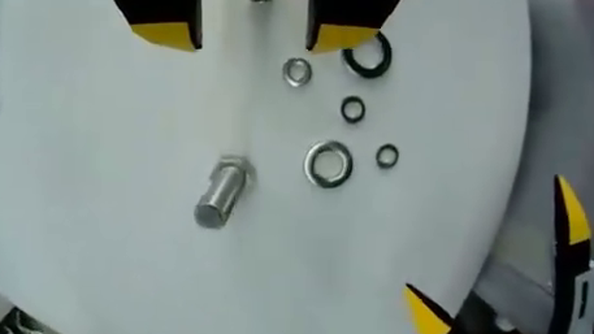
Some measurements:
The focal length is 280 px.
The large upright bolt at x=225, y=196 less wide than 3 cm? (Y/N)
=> Y
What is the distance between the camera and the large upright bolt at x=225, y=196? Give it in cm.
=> 16 cm
